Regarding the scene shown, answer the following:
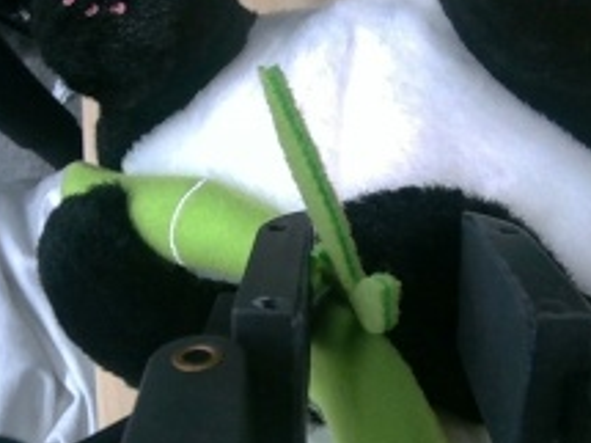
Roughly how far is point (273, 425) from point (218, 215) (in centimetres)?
5.2

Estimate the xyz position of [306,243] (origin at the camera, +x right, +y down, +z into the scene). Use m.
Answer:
(0.002, 0.003, 0.090)

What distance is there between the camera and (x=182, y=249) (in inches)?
4.78

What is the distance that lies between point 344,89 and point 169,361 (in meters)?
0.078

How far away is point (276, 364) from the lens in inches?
2.81

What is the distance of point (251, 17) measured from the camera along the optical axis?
15.4cm

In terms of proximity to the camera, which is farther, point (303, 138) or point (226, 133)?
point (226, 133)

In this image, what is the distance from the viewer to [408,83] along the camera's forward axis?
122 mm

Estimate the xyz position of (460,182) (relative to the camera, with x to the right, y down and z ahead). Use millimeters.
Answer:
(32, -8, 115)

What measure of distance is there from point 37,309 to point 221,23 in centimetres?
25.9

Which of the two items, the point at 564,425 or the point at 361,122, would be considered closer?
the point at 564,425

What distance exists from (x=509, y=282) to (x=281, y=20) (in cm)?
9.9

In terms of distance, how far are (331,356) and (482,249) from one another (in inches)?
1.09

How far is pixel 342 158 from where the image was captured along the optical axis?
4.77 inches

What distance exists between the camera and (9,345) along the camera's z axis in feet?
1.054

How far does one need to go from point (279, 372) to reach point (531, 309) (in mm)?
30

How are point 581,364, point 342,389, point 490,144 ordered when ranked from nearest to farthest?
point 581,364 < point 342,389 < point 490,144

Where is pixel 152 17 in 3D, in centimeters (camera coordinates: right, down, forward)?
(-3.1, -4.4, 13.1)

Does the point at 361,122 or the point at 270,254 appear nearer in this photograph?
the point at 270,254

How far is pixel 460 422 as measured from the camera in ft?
0.302

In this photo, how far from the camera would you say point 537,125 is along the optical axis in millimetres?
119

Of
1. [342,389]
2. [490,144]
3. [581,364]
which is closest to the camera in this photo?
[581,364]

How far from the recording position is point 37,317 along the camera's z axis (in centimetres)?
34.2
